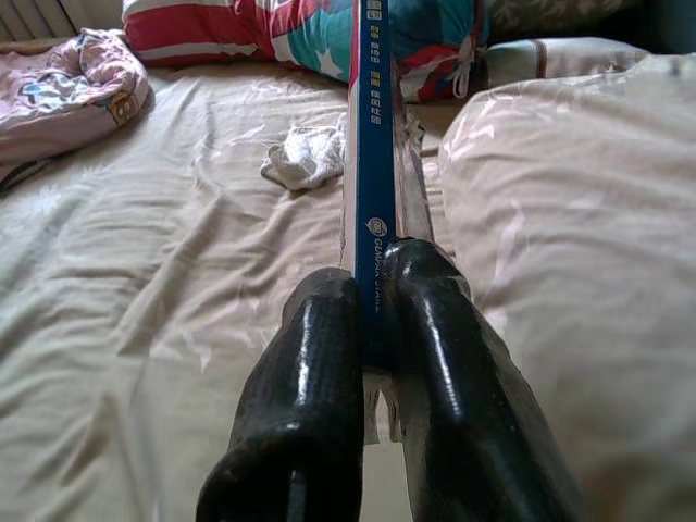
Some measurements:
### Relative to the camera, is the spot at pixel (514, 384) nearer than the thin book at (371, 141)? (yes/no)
yes

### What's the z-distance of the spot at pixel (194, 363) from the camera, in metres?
0.364 metres

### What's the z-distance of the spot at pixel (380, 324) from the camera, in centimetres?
9.1 centimetres

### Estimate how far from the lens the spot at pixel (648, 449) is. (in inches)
7.7 inches

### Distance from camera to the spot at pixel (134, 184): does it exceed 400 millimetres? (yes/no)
yes

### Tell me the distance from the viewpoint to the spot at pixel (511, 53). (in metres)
0.658 metres

